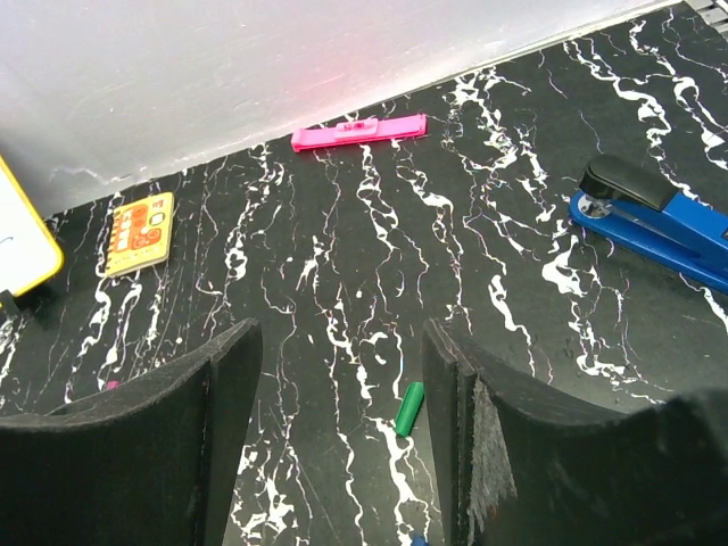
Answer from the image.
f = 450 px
Q1. Figure out whether the point at (374,180) or the stapler at (660,222) is nearer the camera.
A1. stapler at (660,222)

Q2. How far is the point at (671,92) from the stapler at (660,222)? Measure in cm.
A2. 19.0

Q3. distance camera the green cap at (410,408)
Measure in cm.
A3. 33.5

Q4. Let me check the distance from the point at (601,460) to the green cap at (410,408). Measure in cm.
A4. 29.8

Q5. What's the depth to the point at (164,185)? Measure in cm.
A5. 58.2

Q6. In terms of distance to the camera, which is greater: the point at (601,460) or the point at (6,404)?
A6. point at (6,404)

Q7. Of the point at (514,440) and the point at (605,217), which is a longer way from the camera?
A7. point at (605,217)

